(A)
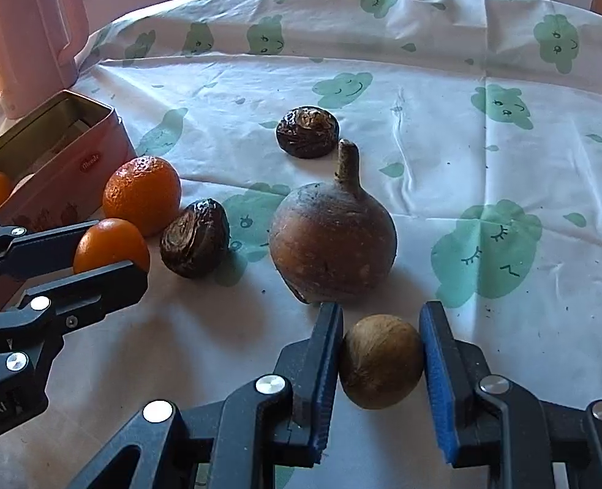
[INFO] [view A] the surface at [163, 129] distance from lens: 0.27 m.
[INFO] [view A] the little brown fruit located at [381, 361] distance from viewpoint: 0.10 m.
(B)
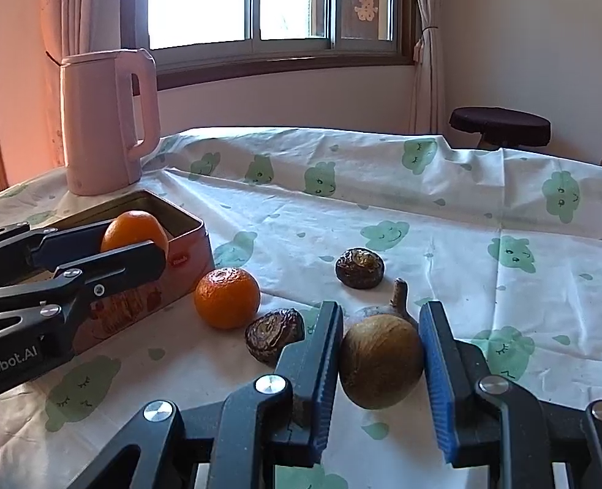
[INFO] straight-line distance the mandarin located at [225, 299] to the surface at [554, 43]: 2.46 m.
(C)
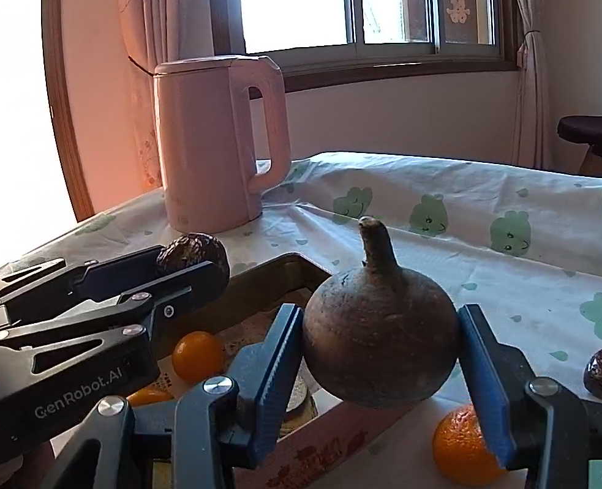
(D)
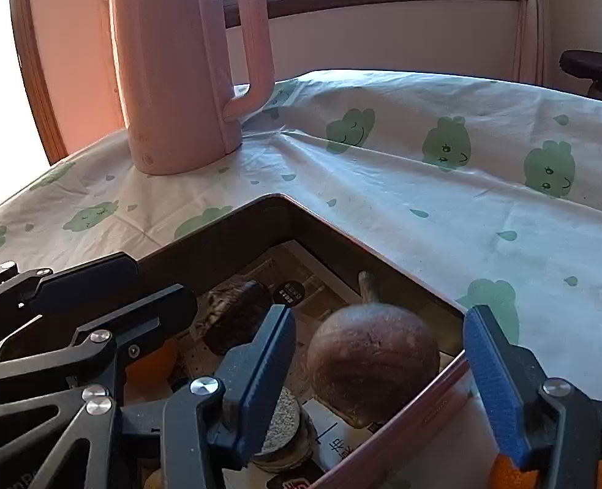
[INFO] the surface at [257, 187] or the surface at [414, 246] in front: The surface at [414, 246].
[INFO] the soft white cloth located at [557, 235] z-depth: 0.21 m.
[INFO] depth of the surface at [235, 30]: 1.00 m.
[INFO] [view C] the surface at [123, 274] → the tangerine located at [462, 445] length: 0.19 m.
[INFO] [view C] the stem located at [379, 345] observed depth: 0.09 m.
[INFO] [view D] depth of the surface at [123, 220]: 0.32 m.
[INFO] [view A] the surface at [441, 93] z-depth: 0.25 m.
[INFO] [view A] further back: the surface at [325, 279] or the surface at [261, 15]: The surface at [261, 15].
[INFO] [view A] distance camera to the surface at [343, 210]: 0.13 m.
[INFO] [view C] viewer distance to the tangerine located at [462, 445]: 0.15 m.
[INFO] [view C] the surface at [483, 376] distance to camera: 0.08 m.
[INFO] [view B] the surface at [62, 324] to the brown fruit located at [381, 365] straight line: 0.10 m.
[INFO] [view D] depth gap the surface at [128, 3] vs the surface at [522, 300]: 0.11 m.
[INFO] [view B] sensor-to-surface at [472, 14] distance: 1.96 m.
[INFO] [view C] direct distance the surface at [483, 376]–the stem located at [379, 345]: 0.03 m.
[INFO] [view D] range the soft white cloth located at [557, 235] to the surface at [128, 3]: 0.42 m.
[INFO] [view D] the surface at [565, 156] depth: 0.24 m.
